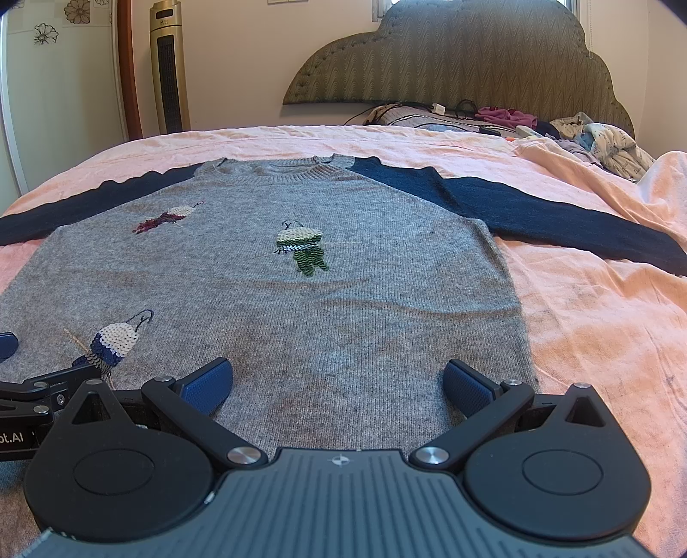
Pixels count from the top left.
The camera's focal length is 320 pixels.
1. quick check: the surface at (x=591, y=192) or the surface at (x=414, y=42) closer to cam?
surface at (x=591, y=192)
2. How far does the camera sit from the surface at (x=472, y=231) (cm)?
22
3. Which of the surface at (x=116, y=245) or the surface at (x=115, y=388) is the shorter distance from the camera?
surface at (x=115, y=388)
